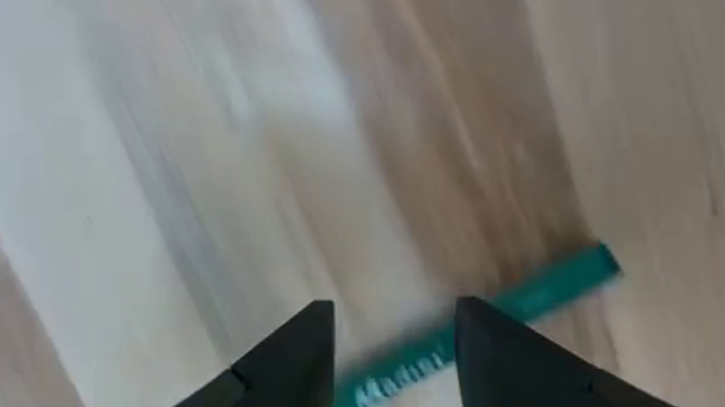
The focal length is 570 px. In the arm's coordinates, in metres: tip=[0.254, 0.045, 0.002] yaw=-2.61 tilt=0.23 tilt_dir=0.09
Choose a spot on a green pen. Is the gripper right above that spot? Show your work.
Green pen: pixel (374, 381)
Spot straight below the gripper: (405, 302)
Error right in the picture ≈ -0.007 m
Error up in the picture ≈ -0.019 m
Picture right, in the arm's axes = (cos(yaw), sin(yaw)) = (cos(-2.61), sin(-2.61)) = (-0.862, -0.507)
Picture up, in the arm's axes = (-sin(yaw), cos(yaw)) = (0.507, -0.862)
Move = error right × picture right + error up × picture up = -0.007 × (-0.862, -0.507) + (-0.019) × (0.507, -0.862) = (-0.004, 0.020) m
New position = tip + move = (0.254, 0.045) + (-0.004, 0.020) = (0.250, 0.065) m
Distance to move = √((-0.004)² + 0.020²) = 0.02040 m
Lined up (within 0.02 m)? 0.02040 ≥ 0.02, so no
